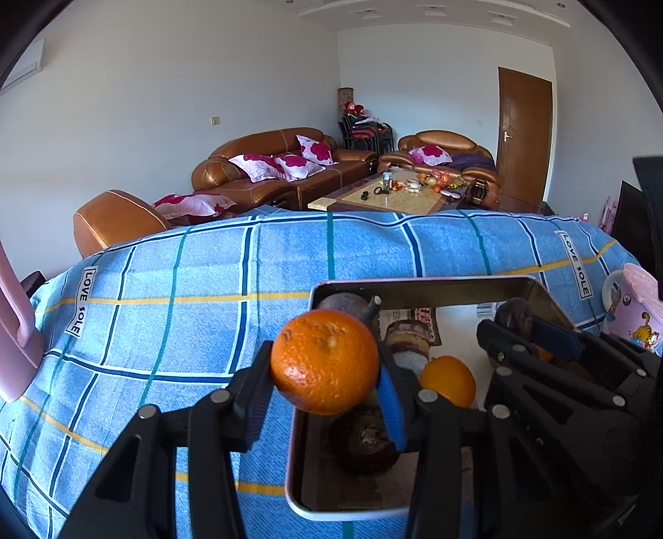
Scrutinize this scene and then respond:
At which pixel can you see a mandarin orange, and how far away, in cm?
[325, 361], 8.9 cm

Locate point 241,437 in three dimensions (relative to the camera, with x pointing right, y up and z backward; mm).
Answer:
(-24, -45, -61)

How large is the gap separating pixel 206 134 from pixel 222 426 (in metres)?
2.721

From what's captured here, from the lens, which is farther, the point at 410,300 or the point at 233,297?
the point at 233,297

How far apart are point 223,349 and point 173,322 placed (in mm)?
64

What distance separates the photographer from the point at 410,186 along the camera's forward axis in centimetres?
158.8

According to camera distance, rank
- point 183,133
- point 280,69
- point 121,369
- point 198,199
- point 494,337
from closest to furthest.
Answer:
point 494,337 → point 121,369 → point 198,199 → point 183,133 → point 280,69

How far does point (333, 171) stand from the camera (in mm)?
2412

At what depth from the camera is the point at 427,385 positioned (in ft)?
0.431

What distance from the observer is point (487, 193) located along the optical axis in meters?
2.381

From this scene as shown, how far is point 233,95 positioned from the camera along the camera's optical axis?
6.737 feet

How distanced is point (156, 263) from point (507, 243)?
0.381 meters

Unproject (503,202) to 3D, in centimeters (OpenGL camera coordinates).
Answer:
(257.0, 116.7, -284.0)

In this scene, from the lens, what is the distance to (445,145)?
2.854 meters

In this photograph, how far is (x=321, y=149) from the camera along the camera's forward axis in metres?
2.720

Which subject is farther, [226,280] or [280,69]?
[280,69]

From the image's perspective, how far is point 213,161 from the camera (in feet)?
6.561

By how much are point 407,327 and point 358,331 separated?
7.4 centimetres
